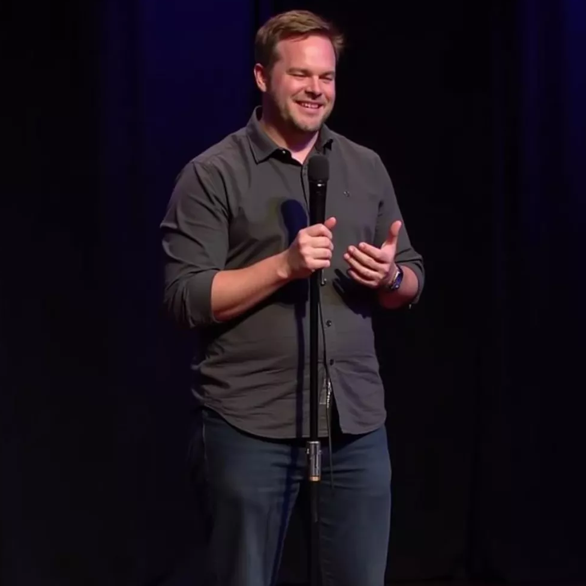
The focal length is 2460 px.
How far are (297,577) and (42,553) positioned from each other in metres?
0.98

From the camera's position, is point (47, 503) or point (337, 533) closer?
point (337, 533)

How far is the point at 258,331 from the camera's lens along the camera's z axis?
14.6 feet

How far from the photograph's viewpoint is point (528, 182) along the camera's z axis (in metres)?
8.48

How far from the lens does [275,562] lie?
446cm

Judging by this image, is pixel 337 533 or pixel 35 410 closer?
pixel 337 533

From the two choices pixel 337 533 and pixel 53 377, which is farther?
pixel 53 377

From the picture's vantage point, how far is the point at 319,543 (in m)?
4.33

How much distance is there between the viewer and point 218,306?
14.2ft

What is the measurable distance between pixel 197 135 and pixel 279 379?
3.47 m

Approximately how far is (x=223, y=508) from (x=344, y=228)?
594 mm

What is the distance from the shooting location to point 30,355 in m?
7.64

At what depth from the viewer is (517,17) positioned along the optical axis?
8467 mm

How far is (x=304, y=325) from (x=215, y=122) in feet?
11.3

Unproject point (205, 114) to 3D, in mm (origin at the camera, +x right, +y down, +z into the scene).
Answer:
(-279, -569, 7825)

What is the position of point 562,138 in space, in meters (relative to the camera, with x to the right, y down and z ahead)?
(0.94, -0.54, 8.53)

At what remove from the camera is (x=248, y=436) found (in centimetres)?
438

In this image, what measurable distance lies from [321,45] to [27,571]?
11.5 feet

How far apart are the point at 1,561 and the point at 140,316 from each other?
882mm

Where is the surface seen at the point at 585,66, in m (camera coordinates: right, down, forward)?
(1.02, -0.79, 8.57)

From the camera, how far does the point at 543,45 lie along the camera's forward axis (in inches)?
336
